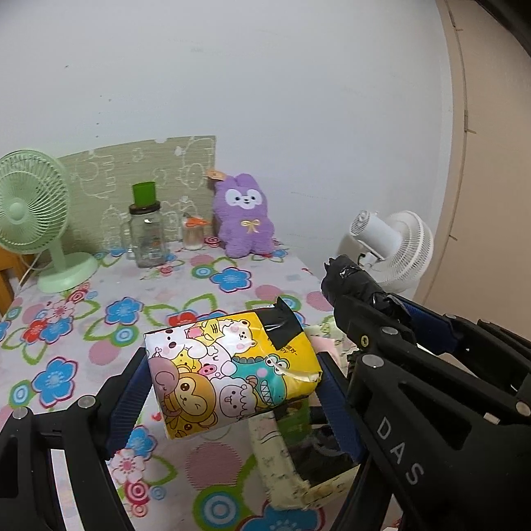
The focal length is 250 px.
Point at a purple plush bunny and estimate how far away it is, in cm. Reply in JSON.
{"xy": [239, 201], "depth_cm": 57.8}
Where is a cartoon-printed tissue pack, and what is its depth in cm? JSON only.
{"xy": [221, 371], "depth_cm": 10.1}
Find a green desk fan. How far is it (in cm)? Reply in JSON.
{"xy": [23, 199], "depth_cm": 31.7}
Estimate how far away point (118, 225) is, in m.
0.621
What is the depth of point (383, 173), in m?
0.727
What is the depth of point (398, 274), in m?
0.622
